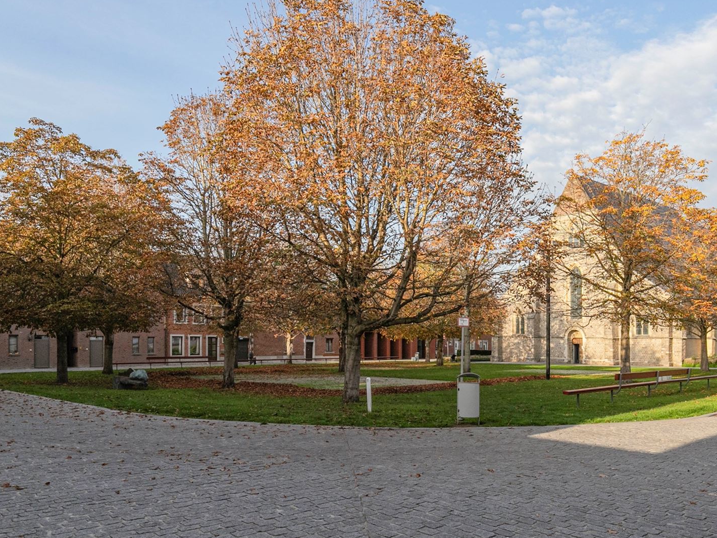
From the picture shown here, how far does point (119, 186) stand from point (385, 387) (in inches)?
662

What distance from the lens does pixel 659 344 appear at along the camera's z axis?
166ft

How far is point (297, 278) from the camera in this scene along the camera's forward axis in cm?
1712

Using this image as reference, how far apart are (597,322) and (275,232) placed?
43.2 meters

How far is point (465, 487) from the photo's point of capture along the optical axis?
776 centimetres

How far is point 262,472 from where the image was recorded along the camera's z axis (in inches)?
343

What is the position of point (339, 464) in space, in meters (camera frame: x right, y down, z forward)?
(-0.27, 2.87, 9.21)

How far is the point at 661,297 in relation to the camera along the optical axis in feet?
128

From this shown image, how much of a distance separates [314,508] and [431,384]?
2060 cm

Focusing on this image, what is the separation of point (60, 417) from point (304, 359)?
45.6 metres

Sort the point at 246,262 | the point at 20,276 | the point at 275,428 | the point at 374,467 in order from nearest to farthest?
1. the point at 374,467
2. the point at 275,428
3. the point at 246,262
4. the point at 20,276

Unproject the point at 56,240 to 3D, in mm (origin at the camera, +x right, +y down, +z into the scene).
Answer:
(-12460, -1208, 26537)

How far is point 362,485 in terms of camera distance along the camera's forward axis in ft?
25.9

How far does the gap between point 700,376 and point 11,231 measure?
28.3 metres

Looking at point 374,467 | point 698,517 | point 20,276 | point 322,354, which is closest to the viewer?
point 698,517

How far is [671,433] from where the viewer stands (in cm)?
1233

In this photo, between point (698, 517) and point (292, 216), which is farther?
point (292, 216)

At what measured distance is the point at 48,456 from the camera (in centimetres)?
991

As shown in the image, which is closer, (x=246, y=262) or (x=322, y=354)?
(x=246, y=262)

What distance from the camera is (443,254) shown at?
53.5 ft

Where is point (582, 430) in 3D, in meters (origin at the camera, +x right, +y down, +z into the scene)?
(4.65, 3.35, 12.63)

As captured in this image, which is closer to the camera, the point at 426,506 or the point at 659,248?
the point at 426,506

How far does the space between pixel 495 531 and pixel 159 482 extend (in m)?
4.45
